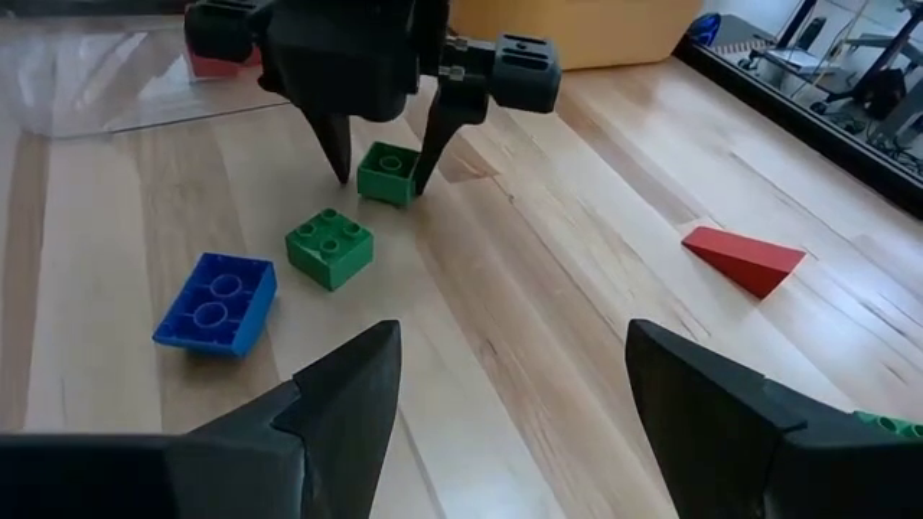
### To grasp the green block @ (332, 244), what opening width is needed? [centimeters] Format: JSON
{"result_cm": 3.6}

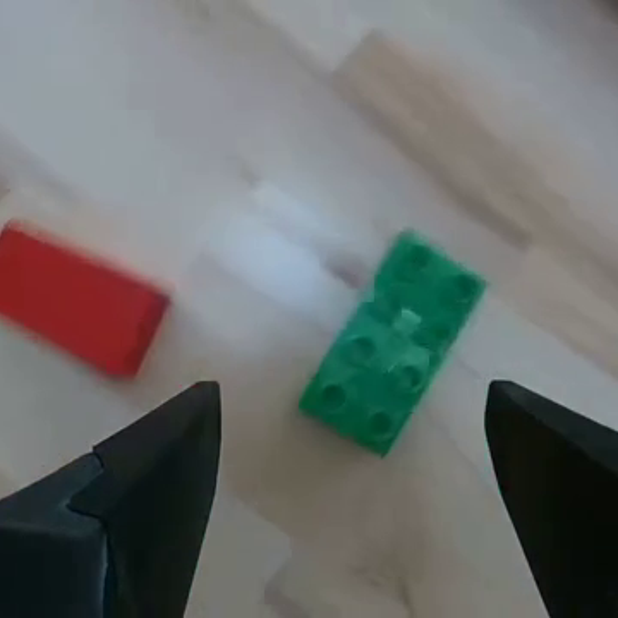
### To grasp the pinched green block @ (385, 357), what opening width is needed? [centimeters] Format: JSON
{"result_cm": 3.0}

